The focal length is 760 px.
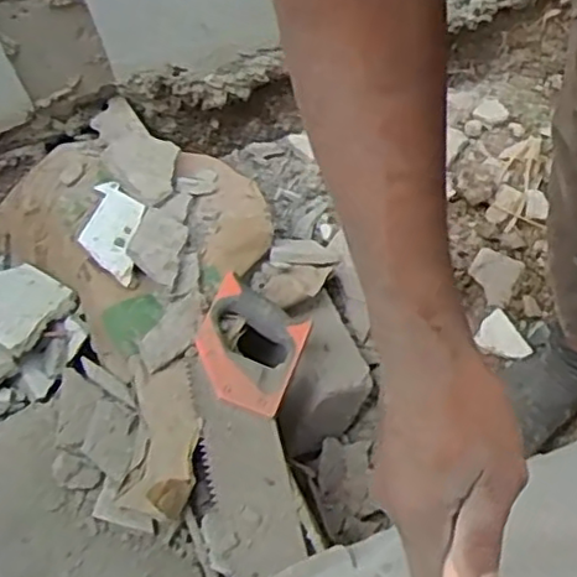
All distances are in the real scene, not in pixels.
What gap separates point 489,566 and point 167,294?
56.9cm

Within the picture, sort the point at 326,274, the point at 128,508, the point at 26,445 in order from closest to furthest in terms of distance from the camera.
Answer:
the point at 128,508 < the point at 26,445 < the point at 326,274

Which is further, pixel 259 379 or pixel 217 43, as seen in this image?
pixel 217 43

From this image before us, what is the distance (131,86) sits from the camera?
0.963 m

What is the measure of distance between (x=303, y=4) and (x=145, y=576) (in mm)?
663

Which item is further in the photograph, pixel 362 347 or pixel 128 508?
pixel 362 347

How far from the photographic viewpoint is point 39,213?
39.25 inches

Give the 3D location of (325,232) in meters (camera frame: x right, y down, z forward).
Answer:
(0.050, -0.078, 1.035)

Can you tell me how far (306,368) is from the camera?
2.855ft

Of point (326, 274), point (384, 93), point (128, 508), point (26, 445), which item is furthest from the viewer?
point (326, 274)

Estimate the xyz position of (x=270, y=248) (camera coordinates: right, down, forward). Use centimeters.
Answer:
(-2.2, -5.1, 95.1)

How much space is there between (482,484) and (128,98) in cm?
77.9

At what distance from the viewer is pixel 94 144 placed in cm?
99.6

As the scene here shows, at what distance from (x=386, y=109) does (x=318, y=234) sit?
0.691 m

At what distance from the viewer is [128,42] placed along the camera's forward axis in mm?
894

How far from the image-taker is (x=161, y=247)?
34.35 inches

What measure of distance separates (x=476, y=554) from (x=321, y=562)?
0.308 m

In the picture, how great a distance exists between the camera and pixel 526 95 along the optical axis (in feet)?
3.699

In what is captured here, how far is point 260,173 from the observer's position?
1.094m

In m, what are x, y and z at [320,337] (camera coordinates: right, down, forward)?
(0.038, 0.057, 0.903)

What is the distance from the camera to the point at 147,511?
774 mm

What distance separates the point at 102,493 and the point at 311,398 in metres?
0.248

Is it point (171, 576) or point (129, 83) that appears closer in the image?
point (171, 576)
